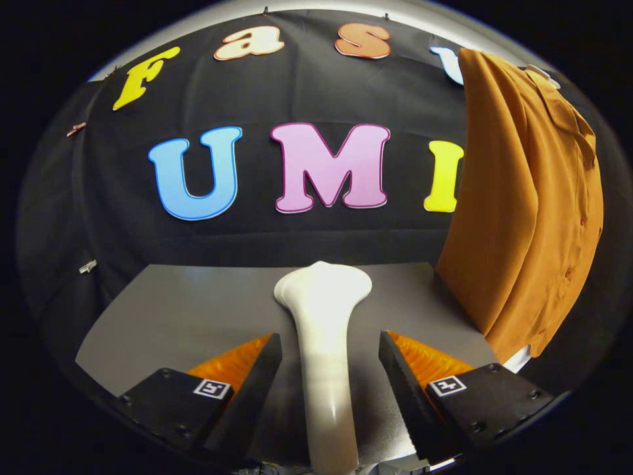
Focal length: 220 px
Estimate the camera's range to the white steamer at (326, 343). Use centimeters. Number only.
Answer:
15.5
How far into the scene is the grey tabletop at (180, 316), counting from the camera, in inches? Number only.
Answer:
8.7
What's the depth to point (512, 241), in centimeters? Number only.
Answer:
13.3
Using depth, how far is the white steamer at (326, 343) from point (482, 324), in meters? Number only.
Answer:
0.178
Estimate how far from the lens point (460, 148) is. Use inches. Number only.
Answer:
25.2
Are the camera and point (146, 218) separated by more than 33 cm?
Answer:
Yes
